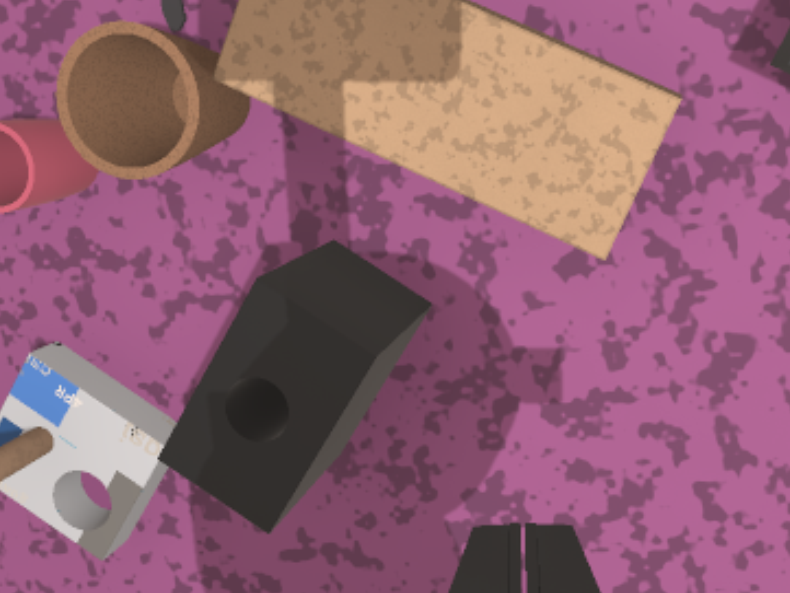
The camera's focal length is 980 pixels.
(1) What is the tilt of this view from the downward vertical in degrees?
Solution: About 21 deg.
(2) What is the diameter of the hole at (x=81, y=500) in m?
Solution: About 0.024 meters.
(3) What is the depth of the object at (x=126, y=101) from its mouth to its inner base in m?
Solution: About 0.051 meters.
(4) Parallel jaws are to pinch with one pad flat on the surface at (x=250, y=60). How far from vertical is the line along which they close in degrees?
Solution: About 0 deg.
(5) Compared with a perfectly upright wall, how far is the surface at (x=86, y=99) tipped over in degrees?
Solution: About 7 deg.
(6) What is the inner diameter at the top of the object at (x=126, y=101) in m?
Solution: About 0.040 meters.
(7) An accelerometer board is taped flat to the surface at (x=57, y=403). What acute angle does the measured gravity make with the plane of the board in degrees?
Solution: About 90 deg.
